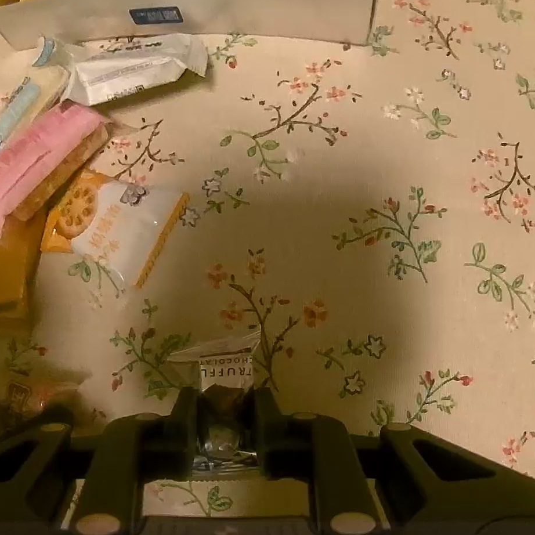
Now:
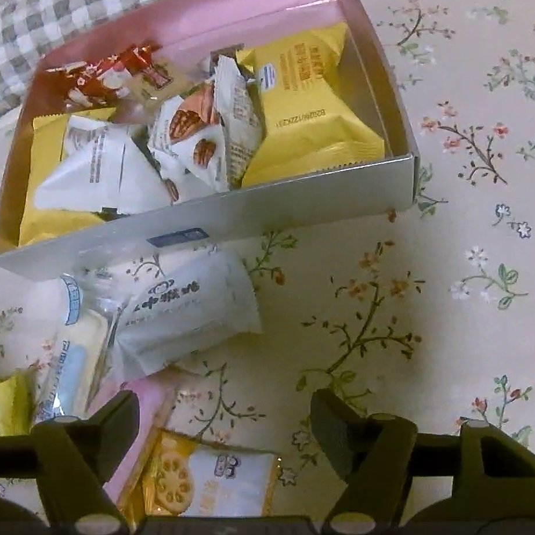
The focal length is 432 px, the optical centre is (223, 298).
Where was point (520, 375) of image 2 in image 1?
[436, 195]
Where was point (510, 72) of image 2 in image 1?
out of view
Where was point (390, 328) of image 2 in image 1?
[320, 119]
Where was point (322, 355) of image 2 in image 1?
[252, 124]
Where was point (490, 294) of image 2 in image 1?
[420, 124]
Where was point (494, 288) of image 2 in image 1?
[425, 121]
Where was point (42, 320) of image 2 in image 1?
[8, 79]
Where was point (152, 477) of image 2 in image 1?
[59, 207]
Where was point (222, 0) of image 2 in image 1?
out of view
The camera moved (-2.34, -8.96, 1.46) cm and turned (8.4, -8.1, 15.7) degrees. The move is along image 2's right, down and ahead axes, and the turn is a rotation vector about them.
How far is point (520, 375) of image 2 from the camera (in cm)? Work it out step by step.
Match in image 1: (436, 195)
Lens distortion: too large to triangulate
Estimated depth ≈ 16.5 cm
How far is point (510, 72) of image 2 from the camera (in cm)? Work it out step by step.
Match in image 1: out of view, so can't triangulate
Estimated depth ≈ 20.5 cm
